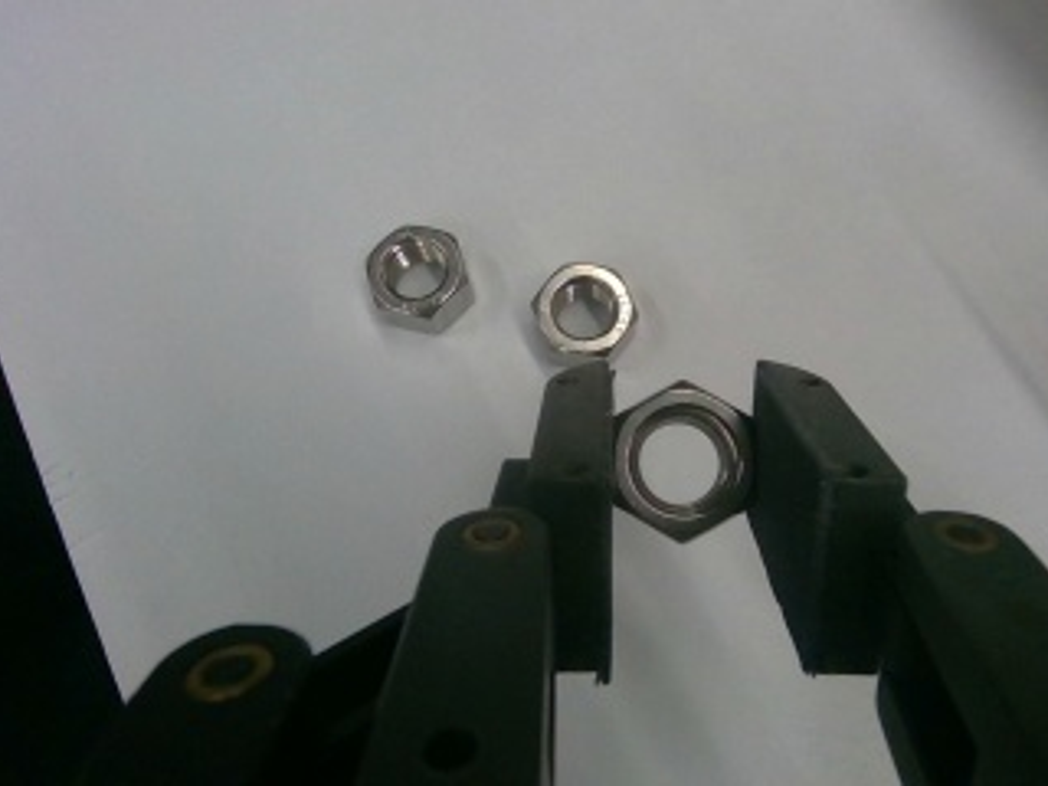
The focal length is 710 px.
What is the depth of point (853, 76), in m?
0.184
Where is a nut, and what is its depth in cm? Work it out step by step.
Position in the image: (417, 283)
Edges: (403, 226), (433, 330)
Size in the image = √((433 - 403)² + (330 - 226)²) = 108 px
True size ≈ 2.4 cm
Distance = focal length · true size / size in the image = 710 · 2.4 / 108 = 15.8 cm
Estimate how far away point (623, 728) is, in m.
0.144
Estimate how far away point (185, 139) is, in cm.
17.3
